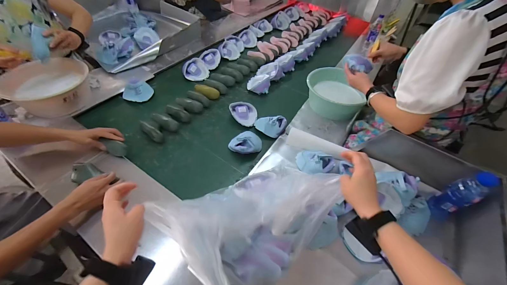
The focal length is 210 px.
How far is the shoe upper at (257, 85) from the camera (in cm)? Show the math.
Edges: (246, 84), (270, 84)
Physical size ≈ 12.7 cm
Size in the image = 270 - 246 = 24 px
Depth = focal length · physical size / size in the image = 210 · 12.7 / 24 = 111.1 cm
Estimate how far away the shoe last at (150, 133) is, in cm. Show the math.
Edges: (141, 120), (162, 142)
Physical size ≈ 12.6 cm
Size in the image = √((162 - 141)² + (142 - 120)²) = 30 px
Depth = focal length · physical size / size in the image = 210 · 12.6 / 30 = 88.2 cm
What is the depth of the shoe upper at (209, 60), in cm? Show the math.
Edges: (204, 51), (217, 66)
Physical size ≈ 11.8 cm
Size in the image = √((217 - 204)² + (66 - 51)²) = 20 px
Depth = focal length · physical size / size in the image = 210 · 11.8 / 20 = 123.9 cm
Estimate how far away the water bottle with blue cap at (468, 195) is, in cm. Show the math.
Edges: (430, 211), (498, 177)
Physical size ≈ 23.2 cm
Size in the image = √((498 - 430)² + (211 - 177)²) = 76 px
Depth = focal length · physical size / size in the image = 210 · 23.2 / 76 = 64.1 cm
